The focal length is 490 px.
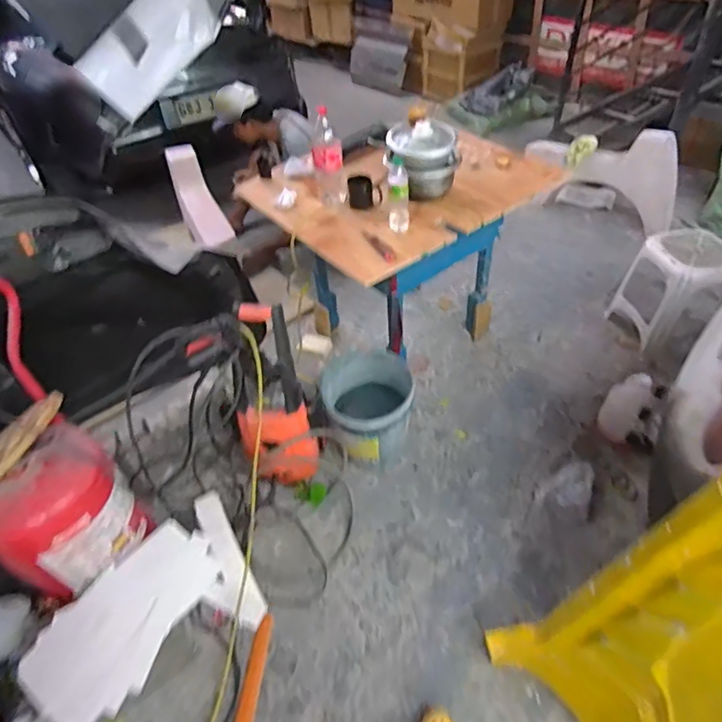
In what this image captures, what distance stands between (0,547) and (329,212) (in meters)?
1.19

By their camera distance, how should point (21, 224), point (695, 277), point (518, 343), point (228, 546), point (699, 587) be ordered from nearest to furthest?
1. point (699, 587)
2. point (21, 224)
3. point (228, 546)
4. point (695, 277)
5. point (518, 343)

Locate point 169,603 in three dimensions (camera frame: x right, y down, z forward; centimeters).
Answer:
(-46.0, 58.3, 128.2)

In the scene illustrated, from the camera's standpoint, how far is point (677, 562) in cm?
79.2

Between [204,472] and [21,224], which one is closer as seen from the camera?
[21,224]

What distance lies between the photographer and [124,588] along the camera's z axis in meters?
1.32

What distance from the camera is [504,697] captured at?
1.30m

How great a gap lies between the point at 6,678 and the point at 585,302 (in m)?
2.40

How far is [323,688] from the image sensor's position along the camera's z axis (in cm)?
136.5

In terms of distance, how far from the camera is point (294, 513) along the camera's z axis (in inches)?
65.60

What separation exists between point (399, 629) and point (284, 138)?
2160 millimetres

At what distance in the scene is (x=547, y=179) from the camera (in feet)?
5.50

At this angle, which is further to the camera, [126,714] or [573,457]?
[573,457]

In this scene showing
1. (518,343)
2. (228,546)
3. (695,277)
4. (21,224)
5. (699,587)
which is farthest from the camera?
(518,343)

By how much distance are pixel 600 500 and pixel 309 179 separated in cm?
150.3

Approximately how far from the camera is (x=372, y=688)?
1.35 metres

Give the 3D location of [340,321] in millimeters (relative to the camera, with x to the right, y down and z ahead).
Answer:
(-83, -187, 2210)

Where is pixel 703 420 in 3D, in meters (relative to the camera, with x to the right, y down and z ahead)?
(0.739, 0.126, 1.018)

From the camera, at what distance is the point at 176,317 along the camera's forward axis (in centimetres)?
177.5

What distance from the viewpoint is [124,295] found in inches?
61.72

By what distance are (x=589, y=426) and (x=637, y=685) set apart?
93.8 cm

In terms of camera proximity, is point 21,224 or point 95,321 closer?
point 21,224

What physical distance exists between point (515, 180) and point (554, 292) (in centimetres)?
90.8
